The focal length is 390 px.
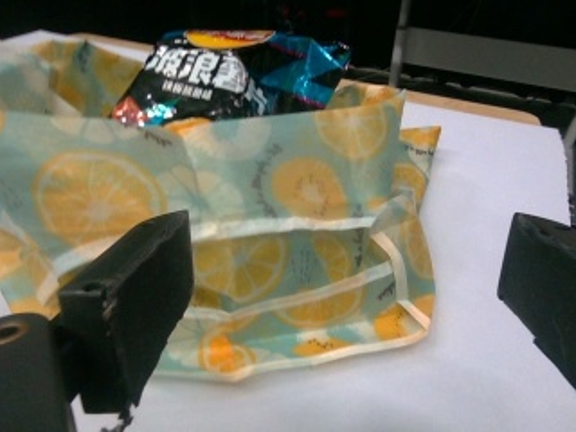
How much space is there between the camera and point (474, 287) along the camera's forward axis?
0.247m

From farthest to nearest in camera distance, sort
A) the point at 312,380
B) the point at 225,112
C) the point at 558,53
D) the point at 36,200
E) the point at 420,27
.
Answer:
the point at 420,27 > the point at 558,53 > the point at 225,112 > the point at 312,380 > the point at 36,200

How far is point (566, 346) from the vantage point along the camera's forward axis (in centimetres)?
7.4

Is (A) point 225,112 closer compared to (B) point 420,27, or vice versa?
(A) point 225,112

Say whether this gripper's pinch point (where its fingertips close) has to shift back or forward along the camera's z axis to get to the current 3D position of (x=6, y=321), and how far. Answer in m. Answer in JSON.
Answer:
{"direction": "back", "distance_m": 0.048}

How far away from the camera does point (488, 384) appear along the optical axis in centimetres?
19.8

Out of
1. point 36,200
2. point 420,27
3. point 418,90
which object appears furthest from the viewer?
point 418,90

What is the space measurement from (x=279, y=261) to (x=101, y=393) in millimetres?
136

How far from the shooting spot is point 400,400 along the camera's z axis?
0.193m

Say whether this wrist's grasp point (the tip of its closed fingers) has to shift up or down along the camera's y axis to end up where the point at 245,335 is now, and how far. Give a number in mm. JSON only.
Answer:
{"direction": "down", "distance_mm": 58}

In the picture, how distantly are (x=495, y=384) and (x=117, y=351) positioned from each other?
0.200m

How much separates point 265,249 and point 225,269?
22 millimetres

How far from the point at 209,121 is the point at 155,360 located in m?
0.177

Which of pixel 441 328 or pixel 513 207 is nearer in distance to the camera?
pixel 441 328

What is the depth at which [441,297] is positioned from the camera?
0.792 ft

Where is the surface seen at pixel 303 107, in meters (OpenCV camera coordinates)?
(0.012, -0.081, 0.290)

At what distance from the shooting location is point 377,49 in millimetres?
2046

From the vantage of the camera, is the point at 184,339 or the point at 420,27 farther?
the point at 420,27

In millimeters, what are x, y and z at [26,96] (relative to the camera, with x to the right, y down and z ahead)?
(-131, -60, 201)

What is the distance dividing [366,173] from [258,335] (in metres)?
0.115

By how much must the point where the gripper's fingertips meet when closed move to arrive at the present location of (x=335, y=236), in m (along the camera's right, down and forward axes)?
(0.011, 0.005, 0.097)

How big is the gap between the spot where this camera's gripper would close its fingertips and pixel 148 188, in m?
0.106

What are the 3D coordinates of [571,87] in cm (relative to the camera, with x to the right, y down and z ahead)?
(108.4, -49.3, 143.2)

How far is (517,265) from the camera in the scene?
0.088 metres

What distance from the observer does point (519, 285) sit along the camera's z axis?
0.088 meters

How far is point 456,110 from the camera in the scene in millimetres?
441

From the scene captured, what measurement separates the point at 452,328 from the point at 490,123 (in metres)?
0.283
